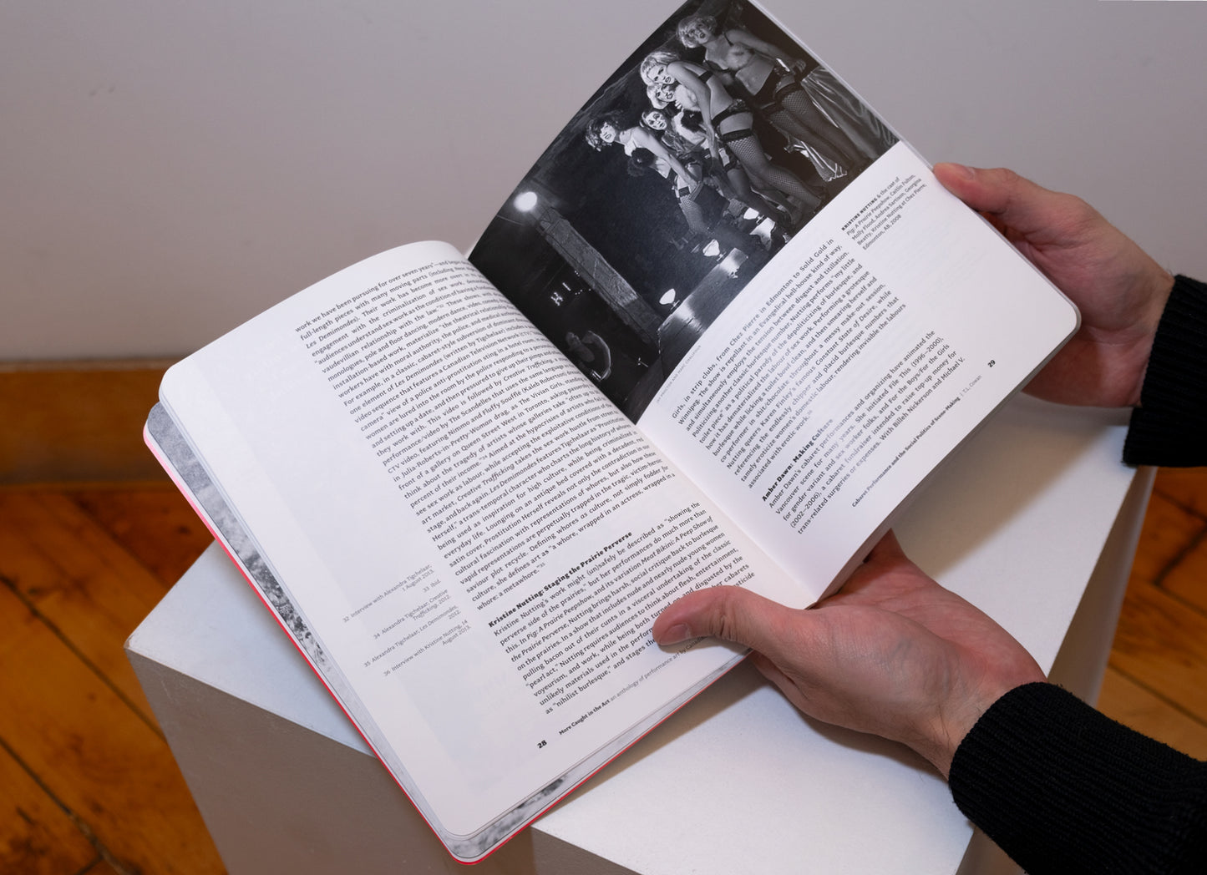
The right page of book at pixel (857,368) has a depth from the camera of 0.565m.
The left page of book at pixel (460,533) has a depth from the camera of 0.549m.
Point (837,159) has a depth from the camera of 0.591m.
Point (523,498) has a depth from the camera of 0.555m.
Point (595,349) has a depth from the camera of 0.607m.
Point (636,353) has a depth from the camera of 0.597m.
